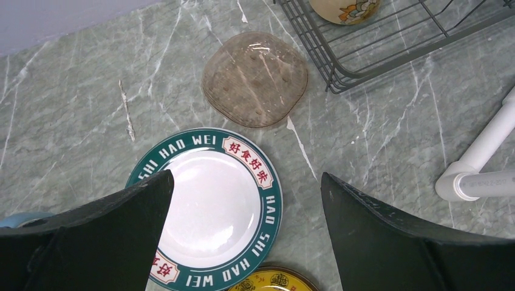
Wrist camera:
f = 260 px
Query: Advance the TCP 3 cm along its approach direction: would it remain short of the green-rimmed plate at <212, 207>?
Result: yes
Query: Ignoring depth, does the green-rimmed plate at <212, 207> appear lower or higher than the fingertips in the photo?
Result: lower
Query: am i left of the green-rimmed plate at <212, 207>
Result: no
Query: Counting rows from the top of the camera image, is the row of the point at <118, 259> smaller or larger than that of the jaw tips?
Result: larger
